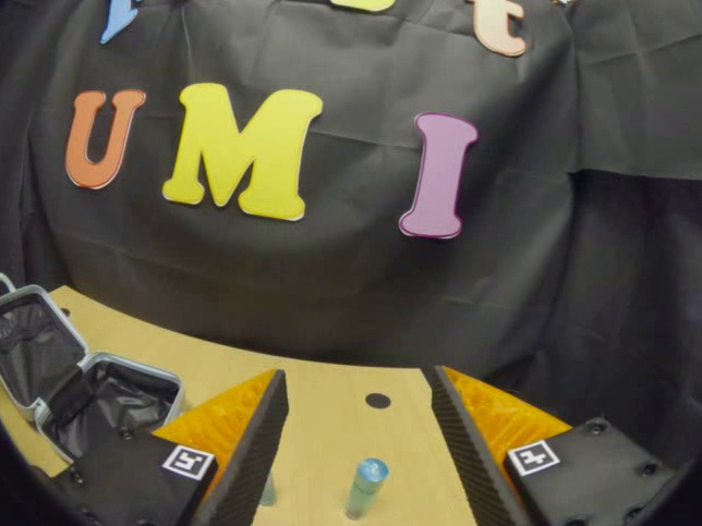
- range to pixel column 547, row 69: 0.803 meters
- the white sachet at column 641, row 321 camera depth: not visible
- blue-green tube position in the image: column 365, row 487
